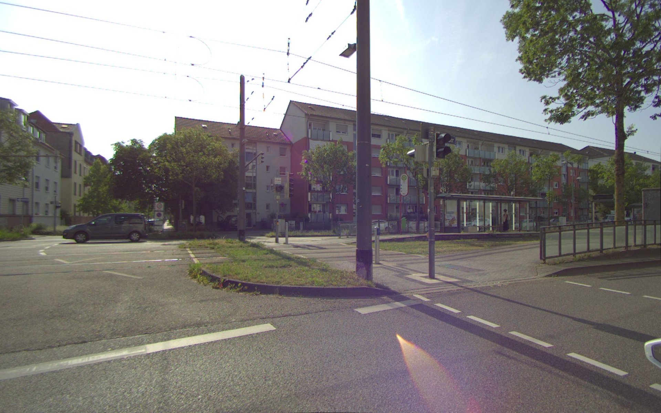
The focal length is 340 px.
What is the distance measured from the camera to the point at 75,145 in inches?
2253

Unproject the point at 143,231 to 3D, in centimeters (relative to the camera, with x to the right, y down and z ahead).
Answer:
(-1210, 139, 2158)

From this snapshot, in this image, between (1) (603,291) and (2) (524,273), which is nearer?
(1) (603,291)

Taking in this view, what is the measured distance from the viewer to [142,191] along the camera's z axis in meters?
34.6

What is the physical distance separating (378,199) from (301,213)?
1320 centimetres

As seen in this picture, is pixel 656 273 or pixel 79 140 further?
pixel 79 140

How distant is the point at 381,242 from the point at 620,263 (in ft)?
29.1

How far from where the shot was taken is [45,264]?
9619 millimetres

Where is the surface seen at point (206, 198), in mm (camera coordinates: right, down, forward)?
(-14013, -1118, 37352)

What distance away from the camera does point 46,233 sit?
31.8m

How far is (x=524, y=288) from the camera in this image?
6.88m

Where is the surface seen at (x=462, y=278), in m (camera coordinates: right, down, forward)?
(2.89, 1.51, 7.60)

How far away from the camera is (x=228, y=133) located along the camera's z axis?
44824mm

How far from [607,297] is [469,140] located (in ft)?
189

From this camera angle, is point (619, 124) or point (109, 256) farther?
point (619, 124)

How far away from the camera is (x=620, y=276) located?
802 centimetres

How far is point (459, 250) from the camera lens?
11.8 m

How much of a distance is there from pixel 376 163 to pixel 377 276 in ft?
139

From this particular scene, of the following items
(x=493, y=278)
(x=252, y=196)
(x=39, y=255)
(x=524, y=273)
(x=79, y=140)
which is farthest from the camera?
(x=79, y=140)

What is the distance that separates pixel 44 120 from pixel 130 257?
2320 inches

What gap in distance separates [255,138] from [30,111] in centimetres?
3869

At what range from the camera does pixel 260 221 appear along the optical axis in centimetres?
4474

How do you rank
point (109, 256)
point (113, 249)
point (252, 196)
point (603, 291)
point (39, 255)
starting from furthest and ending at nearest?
point (252, 196), point (113, 249), point (39, 255), point (109, 256), point (603, 291)
